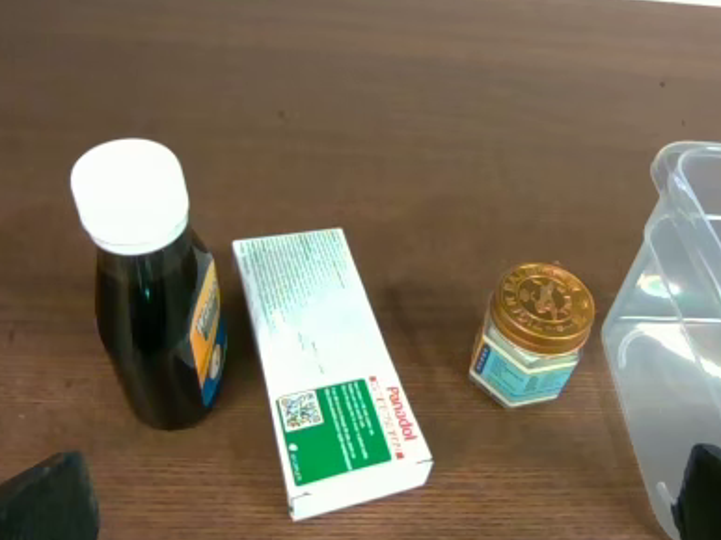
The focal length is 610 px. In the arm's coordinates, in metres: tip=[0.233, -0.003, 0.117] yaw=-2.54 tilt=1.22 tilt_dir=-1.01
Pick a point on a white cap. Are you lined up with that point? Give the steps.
White cap: pixel (133, 196)
Going straight down, the gripper lands: below the image
Offset right in the image ≈ -0.071 m
Offset up in the image ≈ 0.091 m
Image right, in the arm's axes = (cos(yaw), sin(yaw)) = (cos(-2.54), sin(-2.54)) = (-0.824, -0.566)
Image up, in the arm's axes = (-sin(yaw), cos(yaw)) = (0.566, -0.824)
Move = offset right × image right + offset up × image up = -0.071 × (-0.824, -0.566) + 0.091 × (0.566, -0.824) = (0.110, -0.035) m
New position = tip + move = (0.233, -0.003) + (0.110, -0.035) = (0.343, -0.038) m
Distance to move = √(0.110² + (-0.035)²) = 0.115 m
Lined up (within 0.02 m)? 0.115 ≥ 0.02, so no
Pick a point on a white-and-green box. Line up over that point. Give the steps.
White-and-green box: pixel (330, 373)
Going straight down, the gripper lands: below the image
Offset right in the image ≈ -0.011 m
Offset up in the image ≈ 0.088 m
Image right, in the arm's axes = (cos(yaw), sin(yaw)) = (cos(-2.54), sin(-2.54)) = (-0.824, -0.566)
Image up, in the arm's axes = (-sin(yaw), cos(yaw)) = (0.566, -0.824)
Move = offset right × image right + offset up × image up = -0.011 × (-0.824, -0.566) + 0.088 × (0.566, -0.824) = (0.059, -0.066) m
New position = tip + move = (0.233, -0.003) + (0.059, -0.066) = (0.292, -0.069) m
Distance to move = √(0.059² + (-0.066)²) = 0.089 m
Lined up already (within 0.02 m)? 0.089 ≥ 0.02, so no
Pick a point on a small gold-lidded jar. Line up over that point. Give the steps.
Small gold-lidded jar: pixel (533, 334)
Going straight down, the gripper lands: below the image
Offset right in the image ≈ 0.062 m
Offset up in the image ≈ 0.098 m
Image right, in the arm's axes = (cos(yaw), sin(yaw)) = (cos(-2.54), sin(-2.54)) = (-0.824, -0.566)
Image up, in the arm's axes = (-sin(yaw), cos(yaw)) = (0.566, -0.824)
Move = offset right × image right + offset up × image up = 0.062 × (-0.824, -0.566) + 0.098 × (0.566, -0.824) = (0.004, -0.116) m
New position = tip + move = (0.233, -0.003) + (0.004, -0.116) = (0.237, -0.119) m
Distance to move = √(0.004² + (-0.116)²) = 0.116 m
Lined up already (within 0.02 m)? 0.116 ≥ 0.02, so no
